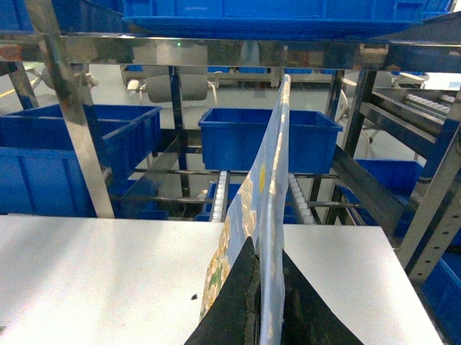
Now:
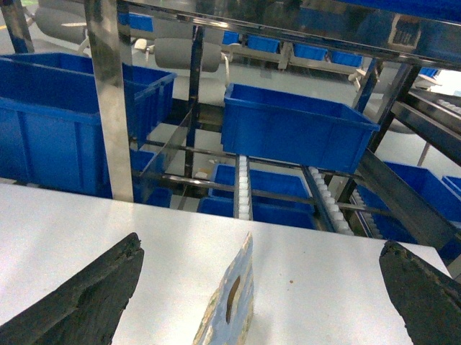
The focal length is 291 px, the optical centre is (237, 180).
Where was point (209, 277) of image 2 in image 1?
[174, 271]
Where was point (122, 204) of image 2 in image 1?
[105, 220]
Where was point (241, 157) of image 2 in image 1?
[222, 172]
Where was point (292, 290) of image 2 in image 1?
hidden
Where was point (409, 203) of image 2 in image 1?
[376, 193]
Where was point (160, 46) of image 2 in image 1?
[152, 84]
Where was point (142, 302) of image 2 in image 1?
[116, 295]
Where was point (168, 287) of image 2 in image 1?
[139, 282]
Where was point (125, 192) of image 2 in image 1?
[106, 211]
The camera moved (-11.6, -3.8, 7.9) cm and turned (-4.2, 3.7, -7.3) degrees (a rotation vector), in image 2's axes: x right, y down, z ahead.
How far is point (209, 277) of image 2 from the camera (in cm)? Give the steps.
Same point in image 1: (174, 271)
Lens distortion: small
Without the rotation = (174, 271) rotated by (4.2, -3.7, 7.3) degrees = (146, 240)
Disparity in x = 146 − 209 = -63 px
Pixels from centre = 146 − 237 = -91 px
Depth = (focal length × move right − pixels from centre × move ahead) / disparity = (291 × (-11.6) − (-91) × 7.9) / (-63) = (-3375.6 − (-718.9)) / (-63) = -2656.7 / (-63) = 42.2 cm
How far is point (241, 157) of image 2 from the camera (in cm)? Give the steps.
Same point in image 1: (222, 172)
Lens distortion: small
Without the rotation = (222, 172) rotated by (4.2, -3.7, 7.3) degrees = (206, 147)
Disparity in x = 206 − 241 = -35 px
Pixels from centre = 206 − 237 = -31 px
Depth = (focal length × move right − pixels from centre × move ahead) / disparity = (291 × (-11.6) − (-31) × 7.9) / (-35) = (-3375.6 − (-244.9)) / (-35) = -3130.7 / (-35) = 89.4 cm
